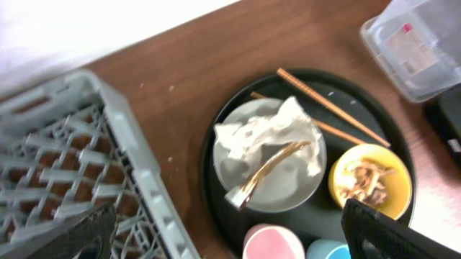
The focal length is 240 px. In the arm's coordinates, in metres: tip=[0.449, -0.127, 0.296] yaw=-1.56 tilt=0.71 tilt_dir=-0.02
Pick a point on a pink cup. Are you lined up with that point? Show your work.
Pink cup: at (271, 242)
Going straight down, the gripper lands at: (224, 195)
Gap right in the image ~ 0.062 m
Gap up in the image ~ -0.057 m
Image right, in the arm's axes = (cos(yaw), sin(yaw)) = (cos(-1.56), sin(-1.56)) = (0.011, -1.000)
Image up, in the arm's axes = (-sin(yaw), cos(yaw)) = (1.000, 0.011)
Move = gap right * image right + gap up * image up = 0.062 * (0.011, -1.000) + (-0.057) * (1.000, 0.011) = (-0.056, -0.063) m
New position = tip + move = (0.449, -0.127) + (-0.056, -0.063) = (0.393, -0.190) m
Distance to move = sqrt((-0.056)**2 + (-0.063)**2) = 0.084 m
Lined up (within 0.02 m)? 0.084 >= 0.02, so no
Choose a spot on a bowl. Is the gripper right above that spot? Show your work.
Bowl: at (375, 153)
Going straight down, the gripper lands at: (224, 195)
Gap right in the image ~ 0.247 m
Gap up in the image ~ 0.069 m
Image right, in the arm's axes = (cos(yaw), sin(yaw)) = (cos(-1.56), sin(-1.56)) = (0.011, -1.000)
Image up, in the arm's axes = (-sin(yaw), cos(yaw)) = (1.000, 0.011)
Move = gap right * image right + gap up * image up = 0.247 * (0.011, -1.000) + 0.069 * (1.000, 0.011) = (0.072, -0.246) m
New position = tip + move = (0.449, -0.127) + (0.072, -0.246) = (0.521, -0.373) m
Distance to move = sqrt(0.072**2 + (-0.246)**2) = 0.256 m
Lined up (within 0.02 m)? 0.256 >= 0.02, so no
